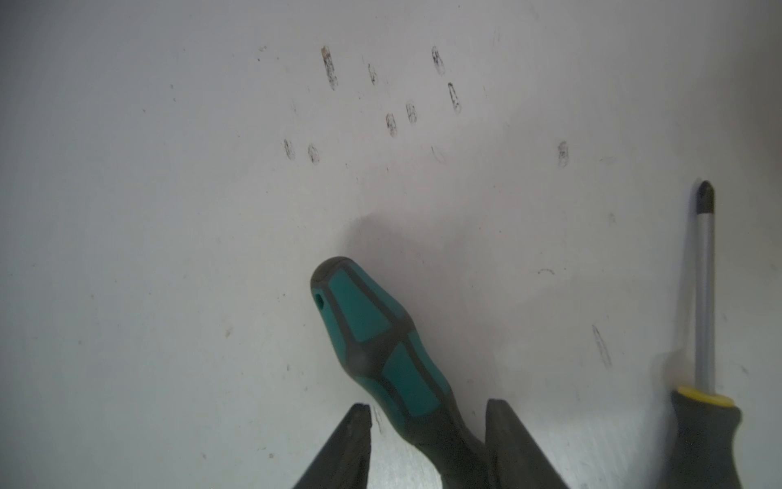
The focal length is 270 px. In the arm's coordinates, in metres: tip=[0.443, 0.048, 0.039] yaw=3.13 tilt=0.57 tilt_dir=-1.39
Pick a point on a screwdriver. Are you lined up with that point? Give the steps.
Screwdriver: pixel (376, 340)
Where the gripper would land: (422, 412)
Gap right in the image ~ -0.015 m
Gap up in the image ~ 0.023 m
Image right, in the arm's axes = (cos(yaw), sin(yaw)) = (cos(3.13), sin(3.13)) = (-1.000, 0.012)
Image up, in the arm's axes = (-sin(yaw), cos(yaw)) = (-0.012, -1.000)
Move = gap right * image right + gap up * image up = -0.015 * (-1.000, 0.012) + 0.023 * (-0.012, -1.000) = (0.015, -0.023) m
Target = tip + move = (0.443, 0.048) + (0.015, -0.023) = (0.458, 0.025) m
Length of the move = sqrt(0.015**2 + (-0.023)**2) = 0.027 m
Lined up (within 0.02 m)? 0.027 >= 0.02, so no
